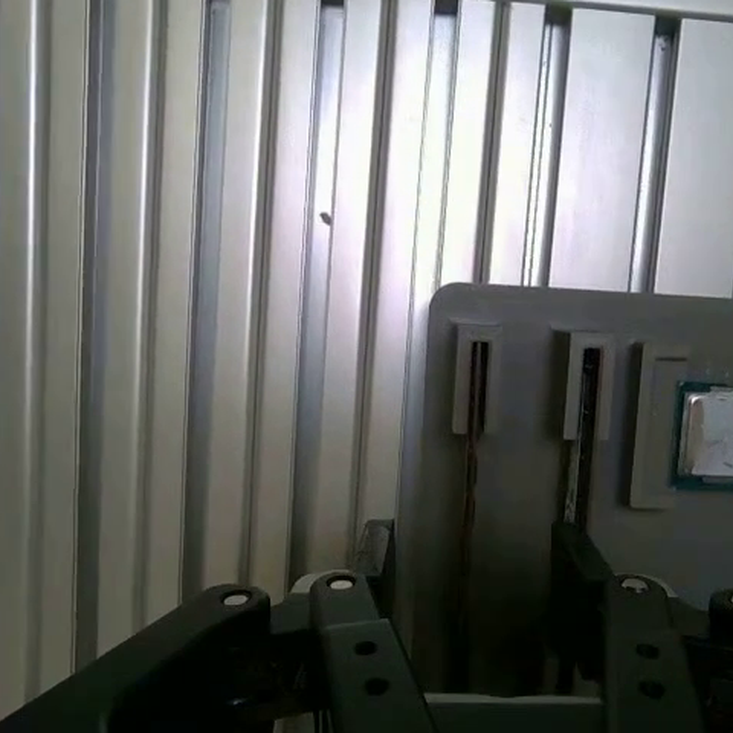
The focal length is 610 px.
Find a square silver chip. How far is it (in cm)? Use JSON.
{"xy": [729, 420], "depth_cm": 20.4}
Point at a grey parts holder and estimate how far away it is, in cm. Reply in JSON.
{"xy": [562, 413], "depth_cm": 21.3}
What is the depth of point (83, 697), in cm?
7.6
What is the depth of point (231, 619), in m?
0.096
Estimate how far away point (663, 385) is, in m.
0.205
